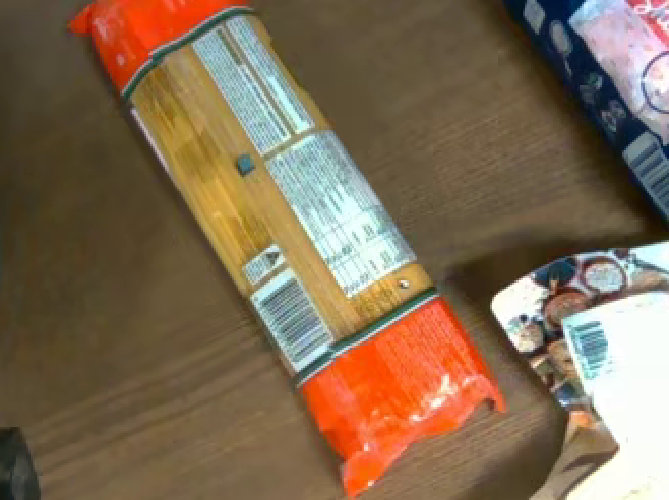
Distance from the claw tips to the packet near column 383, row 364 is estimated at 8.4 inches.
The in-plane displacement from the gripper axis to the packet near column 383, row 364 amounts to 0.3 inches right and 4.5 inches down.
